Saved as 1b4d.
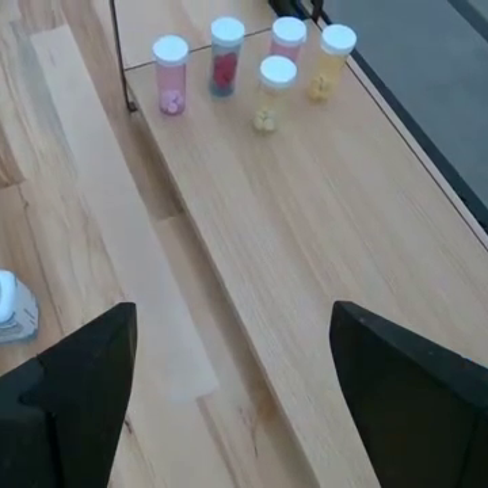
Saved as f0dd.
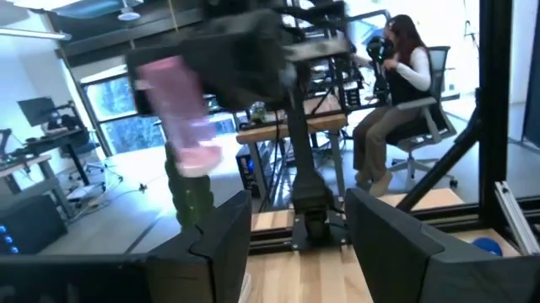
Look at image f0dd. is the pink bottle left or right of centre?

left

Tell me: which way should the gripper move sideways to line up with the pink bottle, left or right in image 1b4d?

left

